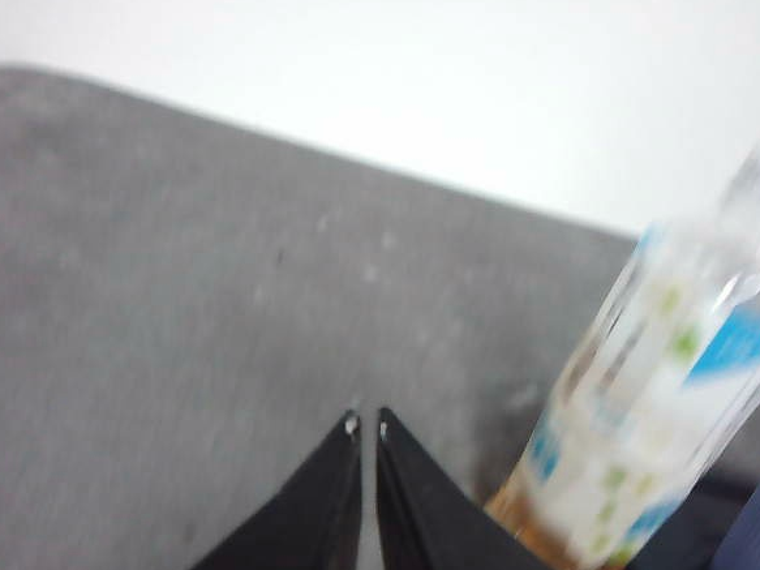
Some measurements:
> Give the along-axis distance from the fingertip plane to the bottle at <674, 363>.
0.077 m
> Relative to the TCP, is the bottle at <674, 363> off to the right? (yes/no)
yes
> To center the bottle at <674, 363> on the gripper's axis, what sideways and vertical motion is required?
right by 0.103 m, down by 0.025 m
